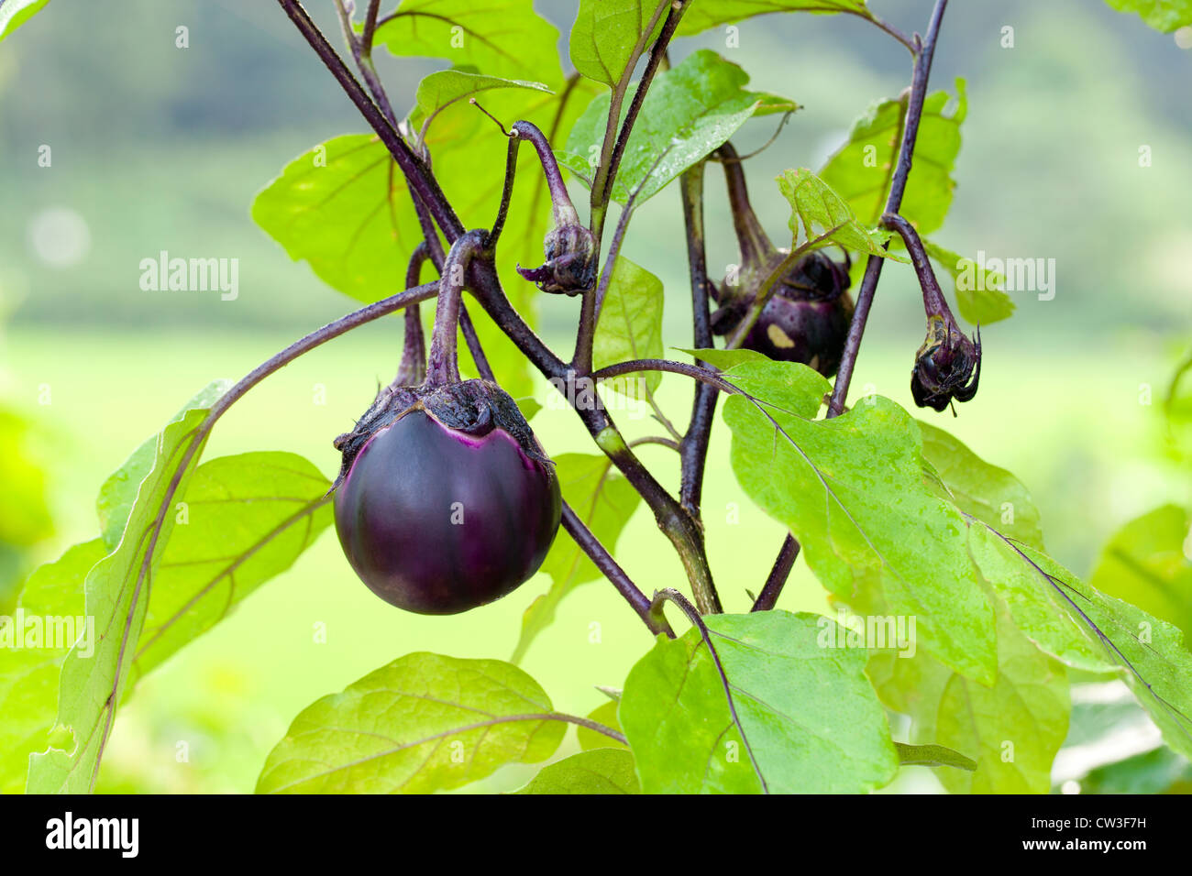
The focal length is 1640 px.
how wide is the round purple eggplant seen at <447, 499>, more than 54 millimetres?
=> Yes
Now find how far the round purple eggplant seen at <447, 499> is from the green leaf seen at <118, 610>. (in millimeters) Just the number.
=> 161
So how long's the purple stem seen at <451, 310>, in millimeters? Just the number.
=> 68
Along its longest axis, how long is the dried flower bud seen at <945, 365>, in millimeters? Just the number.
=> 46
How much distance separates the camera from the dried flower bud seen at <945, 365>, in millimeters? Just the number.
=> 779
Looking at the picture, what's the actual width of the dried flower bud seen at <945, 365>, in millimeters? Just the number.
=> 31
